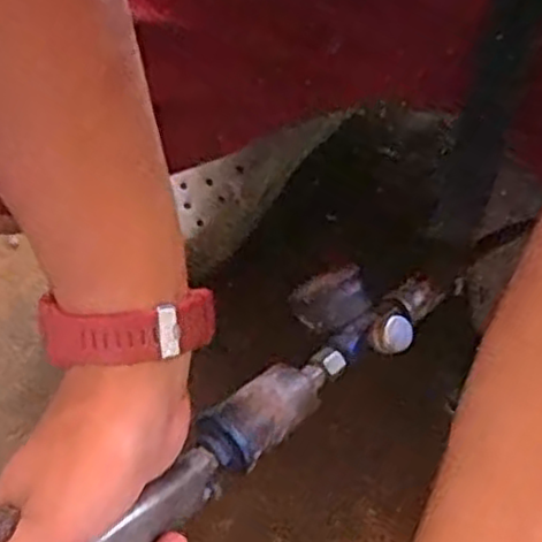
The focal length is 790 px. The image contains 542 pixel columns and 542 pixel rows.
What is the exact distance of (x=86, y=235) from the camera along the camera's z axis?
1.030ft

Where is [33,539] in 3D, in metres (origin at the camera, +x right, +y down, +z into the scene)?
(-0.095, 0.108, 0.302)

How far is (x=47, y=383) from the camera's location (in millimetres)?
664

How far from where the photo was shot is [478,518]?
0.332 metres

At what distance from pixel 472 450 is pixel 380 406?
12.76 inches

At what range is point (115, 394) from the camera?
31.9 cm

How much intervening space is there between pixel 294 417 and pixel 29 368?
33.3 centimetres

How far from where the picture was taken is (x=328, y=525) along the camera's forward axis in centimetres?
63.5

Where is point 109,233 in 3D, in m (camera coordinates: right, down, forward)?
(-0.065, -0.015, 0.316)

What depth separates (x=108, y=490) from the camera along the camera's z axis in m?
0.309

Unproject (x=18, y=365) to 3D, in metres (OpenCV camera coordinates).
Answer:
(-0.218, 0.081, 0.662)

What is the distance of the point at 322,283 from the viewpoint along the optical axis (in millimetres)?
446

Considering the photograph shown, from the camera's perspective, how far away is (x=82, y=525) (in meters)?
0.304

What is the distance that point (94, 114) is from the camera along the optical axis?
1.016 feet
